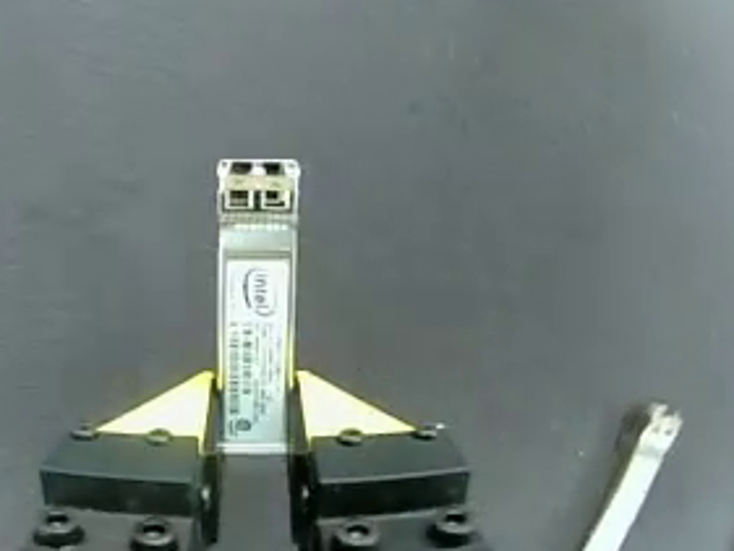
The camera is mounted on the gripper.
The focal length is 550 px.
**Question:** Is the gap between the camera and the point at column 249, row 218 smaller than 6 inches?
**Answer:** yes

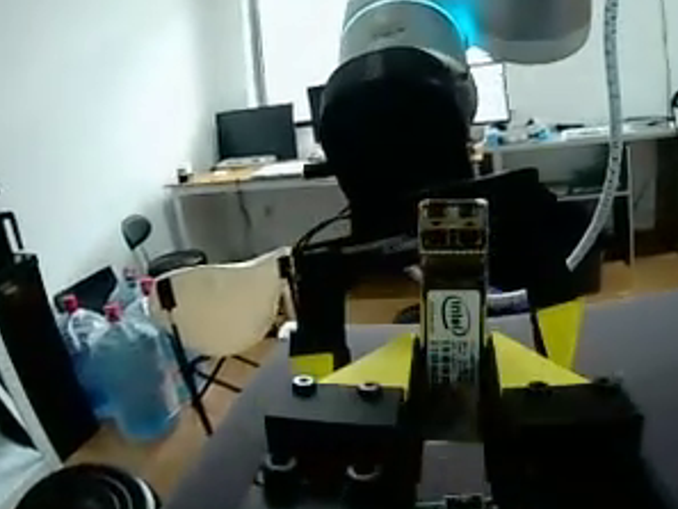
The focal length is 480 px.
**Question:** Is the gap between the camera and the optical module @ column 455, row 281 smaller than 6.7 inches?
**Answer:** yes

